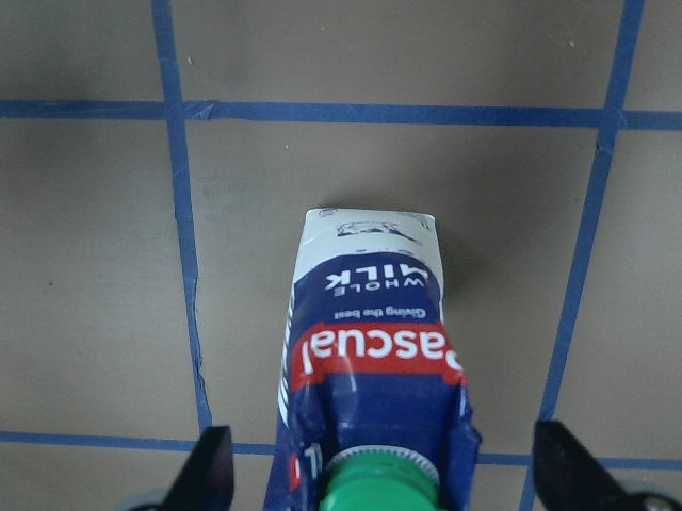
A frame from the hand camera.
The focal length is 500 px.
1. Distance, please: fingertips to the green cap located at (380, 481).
1.6 in
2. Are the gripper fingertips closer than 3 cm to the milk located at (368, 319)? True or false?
False
